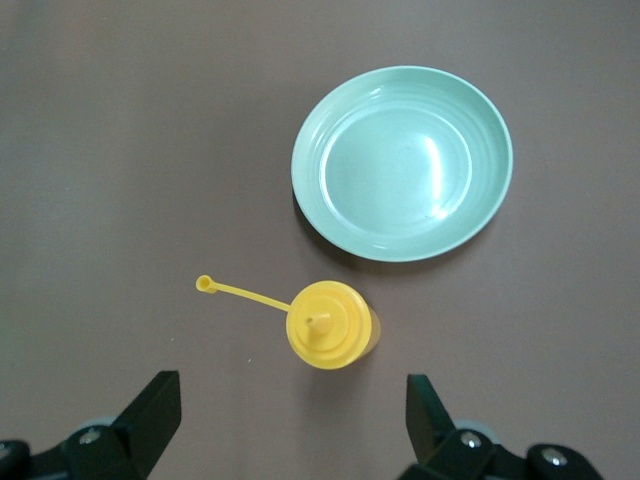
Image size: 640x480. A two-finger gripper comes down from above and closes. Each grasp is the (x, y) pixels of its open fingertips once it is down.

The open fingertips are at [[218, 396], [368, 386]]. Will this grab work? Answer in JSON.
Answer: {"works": false, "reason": "slips"}

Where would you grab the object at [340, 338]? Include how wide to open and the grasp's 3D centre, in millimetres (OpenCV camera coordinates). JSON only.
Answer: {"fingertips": [[309, 382], [358, 273]], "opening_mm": 68, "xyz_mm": [7, 49, 224]}

